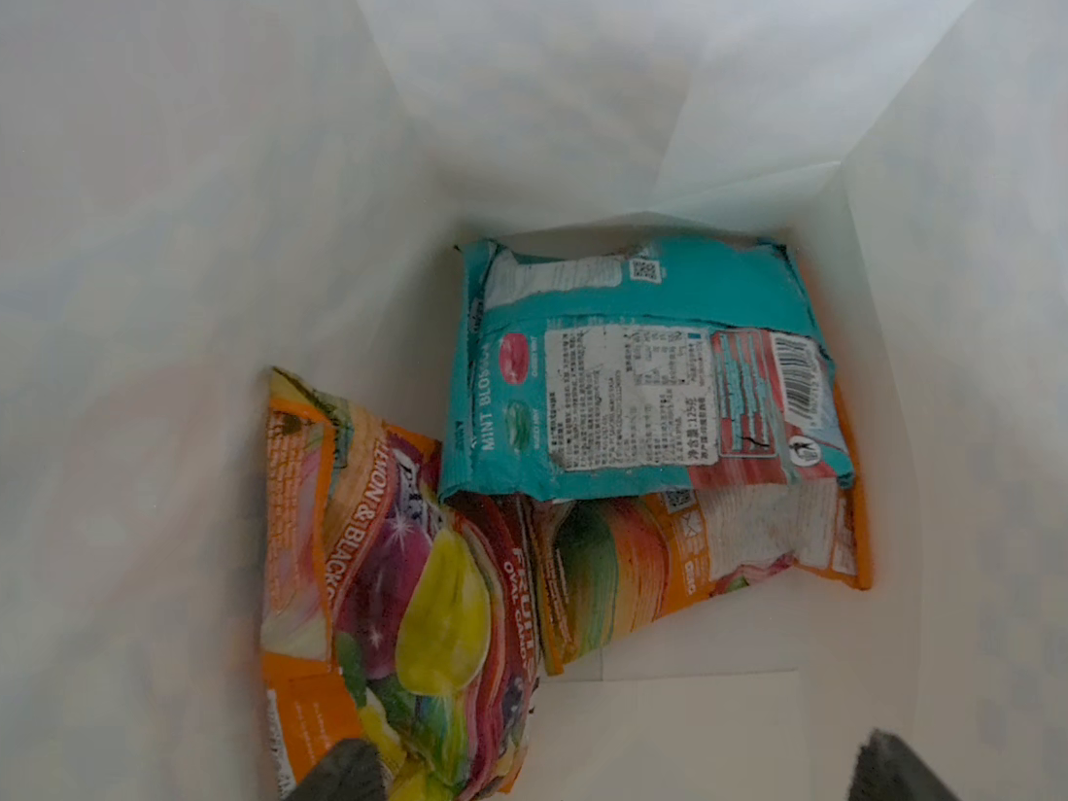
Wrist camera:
If the photo is revealed on screen with a downward wipe, which of the teal packet near <638, 369> or the orange fruit packet near <396, 611> shows up first? Format: JSON
Answer: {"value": "the teal packet"}
Is the teal packet near <638, 369>'s center x pixel coordinate less than the orange fruit packet near <396, 611>'s? Format: JSON
Answer: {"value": "no"}
To drag a cursor across this photo from the orange fruit packet near <396, 611> to the teal packet near <638, 369>, which way would you move the mouse, left or right? Format: JSON
Answer: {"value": "right"}
